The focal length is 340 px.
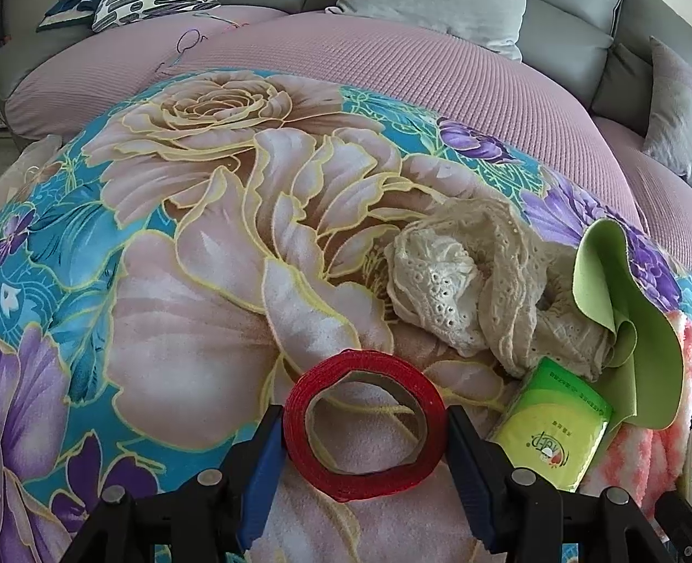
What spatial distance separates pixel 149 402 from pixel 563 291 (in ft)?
0.629

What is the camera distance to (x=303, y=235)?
174mm

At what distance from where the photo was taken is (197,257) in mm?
157

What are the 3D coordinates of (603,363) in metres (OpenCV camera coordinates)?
(0.121, 0.034, 0.121)

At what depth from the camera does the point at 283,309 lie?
0.150m

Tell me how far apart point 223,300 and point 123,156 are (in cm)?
15.6

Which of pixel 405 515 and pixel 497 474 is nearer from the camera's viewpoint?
pixel 497 474

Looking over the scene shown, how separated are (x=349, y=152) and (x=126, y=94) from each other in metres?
0.491

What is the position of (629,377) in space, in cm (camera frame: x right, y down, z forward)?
(12.7, 3.8, 10.7)

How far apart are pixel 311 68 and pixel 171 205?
0.267 metres

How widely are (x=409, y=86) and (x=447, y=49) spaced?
8.49 inches

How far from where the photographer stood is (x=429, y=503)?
11.2 centimetres

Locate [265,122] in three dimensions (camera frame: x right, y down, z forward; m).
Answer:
(-0.061, -0.122, 0.233)

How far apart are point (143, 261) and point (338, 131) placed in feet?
0.530

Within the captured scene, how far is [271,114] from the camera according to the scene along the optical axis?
242 millimetres

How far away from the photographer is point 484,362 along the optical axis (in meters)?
0.146

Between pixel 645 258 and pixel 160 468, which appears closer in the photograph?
pixel 160 468

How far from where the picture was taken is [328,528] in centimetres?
10.4

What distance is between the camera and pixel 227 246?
0.162m

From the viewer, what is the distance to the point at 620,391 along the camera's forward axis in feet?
0.353

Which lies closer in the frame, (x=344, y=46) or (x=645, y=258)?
(x=645, y=258)

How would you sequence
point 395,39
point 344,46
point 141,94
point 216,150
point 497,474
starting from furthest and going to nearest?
point 395,39 > point 344,46 > point 141,94 > point 216,150 > point 497,474

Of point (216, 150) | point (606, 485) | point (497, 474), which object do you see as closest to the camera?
point (497, 474)
